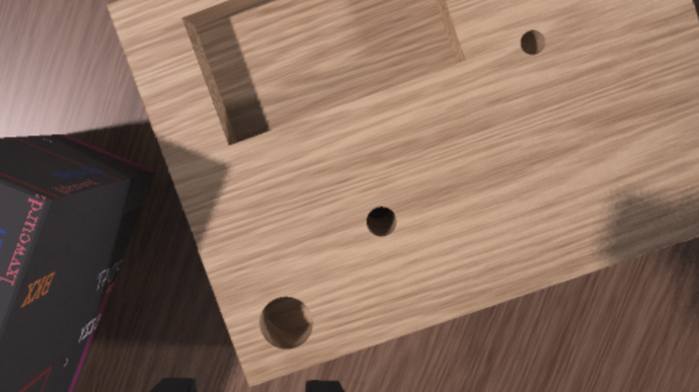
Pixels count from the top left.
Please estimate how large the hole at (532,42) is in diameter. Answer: 0.008 metres
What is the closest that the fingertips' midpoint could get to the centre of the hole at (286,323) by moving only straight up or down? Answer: 0.025 metres
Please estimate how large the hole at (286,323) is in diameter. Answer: 0.017 metres
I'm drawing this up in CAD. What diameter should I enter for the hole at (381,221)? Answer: 0.010 metres
